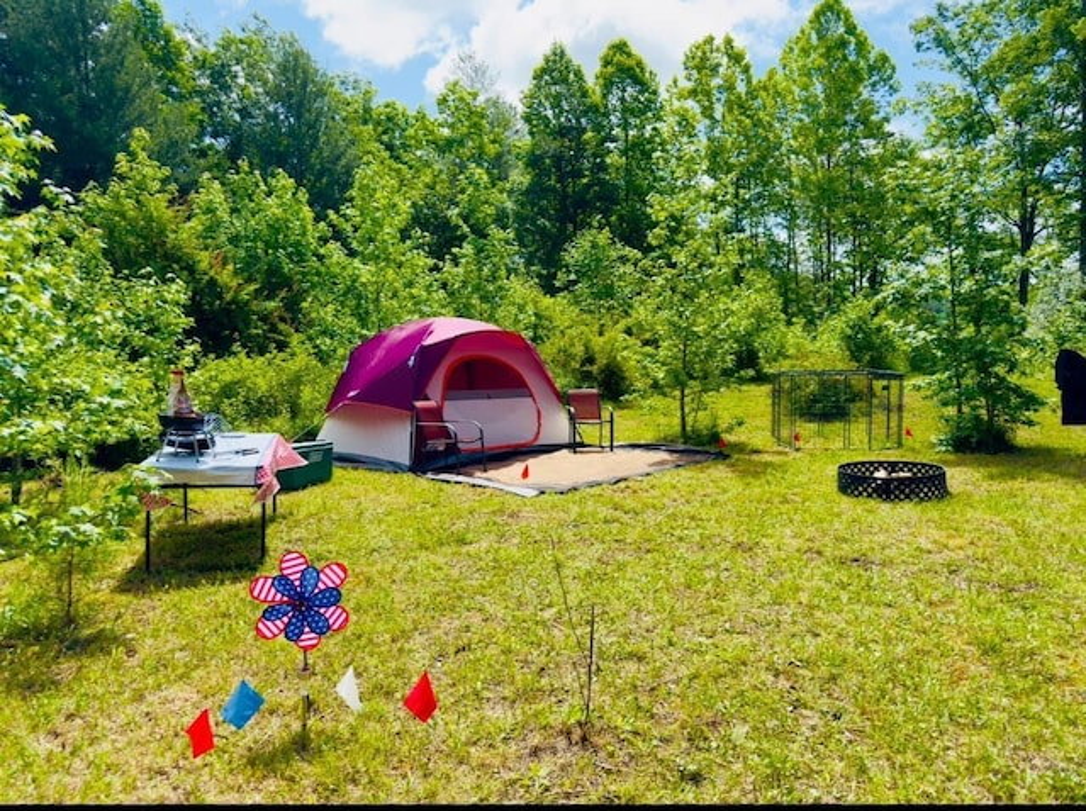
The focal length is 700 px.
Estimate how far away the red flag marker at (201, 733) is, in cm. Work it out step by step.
Edge pixels: (198, 712), (206, 755)
Physical size parallel to the image plane ≈ 17.1 cm
Size in the image = √((206 - 198)² + (755 - 712)²) = 44 px
Distance from the camera = focal length · physical size / size in the image = 700 · 17.1 / 44 = 272.0 cm
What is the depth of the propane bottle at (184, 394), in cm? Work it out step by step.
Edge pixels: (182, 370), (183, 415)
Physical size parallel to the image plane ≈ 34.5 cm
Size in the image = √((183 - 182)² + (415 - 370)²) = 45 px
Distance from the camera = focal length · physical size / size in the image = 700 · 34.5 / 45 = 536.7 cm
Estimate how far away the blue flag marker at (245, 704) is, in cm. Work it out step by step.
Edge pixels: (254, 688), (229, 726)
Physical size parallel to the image plane ≈ 18.4 cm
Size in the image = √((254 - 229)² + (726 - 688)²) = 45 px
Distance from the camera = focal length · physical size / size in the image = 700 · 18.4 / 45 = 286.2 cm
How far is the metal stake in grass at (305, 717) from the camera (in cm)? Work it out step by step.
Edge pixels: (306, 692), (305, 750)
Physical size parallel to the image plane ≈ 25.2 cm
Size in the image = √((306 - 305)² + (750 - 692)²) = 58 px
Distance from the camera = focal length · physical size / size in the image = 700 · 25.2 / 58 = 304.1 cm
